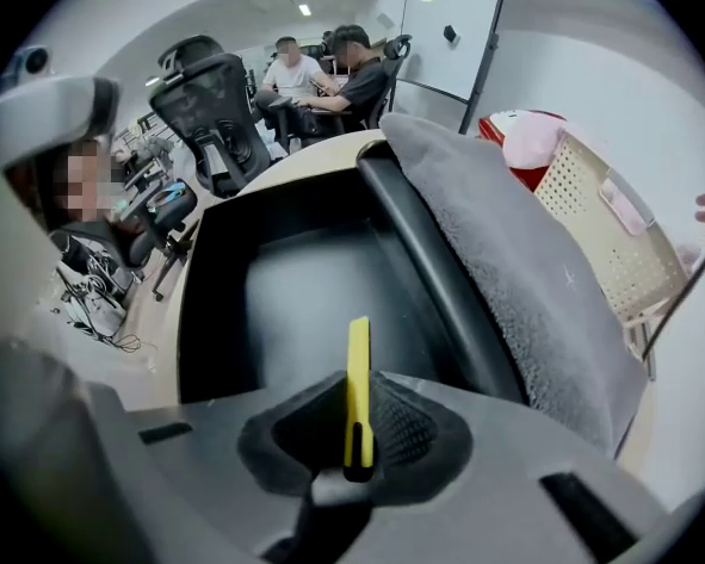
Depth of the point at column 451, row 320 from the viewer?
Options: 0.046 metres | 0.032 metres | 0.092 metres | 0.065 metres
0.065 metres

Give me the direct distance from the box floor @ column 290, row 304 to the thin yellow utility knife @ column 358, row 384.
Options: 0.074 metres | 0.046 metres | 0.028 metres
0.074 metres

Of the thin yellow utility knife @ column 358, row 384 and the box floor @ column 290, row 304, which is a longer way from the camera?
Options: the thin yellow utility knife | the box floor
the box floor

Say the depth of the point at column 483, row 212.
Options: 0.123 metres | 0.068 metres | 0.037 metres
0.068 metres

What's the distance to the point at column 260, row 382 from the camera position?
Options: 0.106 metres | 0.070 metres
0.106 metres

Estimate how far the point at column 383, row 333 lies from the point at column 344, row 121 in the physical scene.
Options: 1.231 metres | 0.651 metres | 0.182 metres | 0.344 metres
1.231 metres

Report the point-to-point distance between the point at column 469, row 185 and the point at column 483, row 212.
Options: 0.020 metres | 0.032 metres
0.020 metres

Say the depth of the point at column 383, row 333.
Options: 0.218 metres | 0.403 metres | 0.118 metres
0.118 metres

